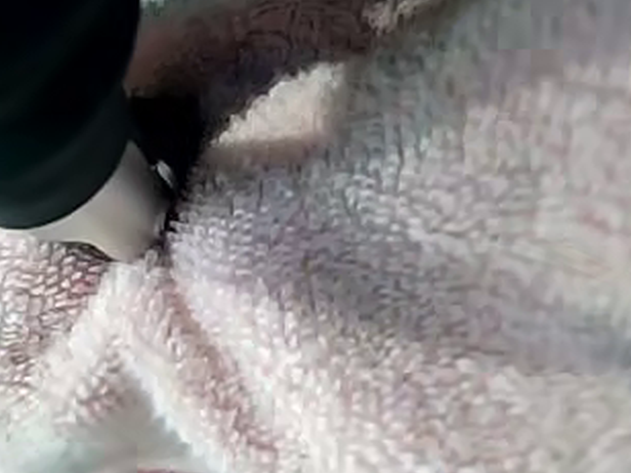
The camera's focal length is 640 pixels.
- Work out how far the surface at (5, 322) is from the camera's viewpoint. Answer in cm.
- 9.6 cm.
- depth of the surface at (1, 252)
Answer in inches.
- 3.7 in.
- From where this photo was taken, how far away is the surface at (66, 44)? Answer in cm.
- 7.2 cm.
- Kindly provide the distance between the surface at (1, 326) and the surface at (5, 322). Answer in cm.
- 0.1 cm.
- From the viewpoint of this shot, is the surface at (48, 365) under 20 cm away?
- Yes.
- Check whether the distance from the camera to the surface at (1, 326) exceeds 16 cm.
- No.
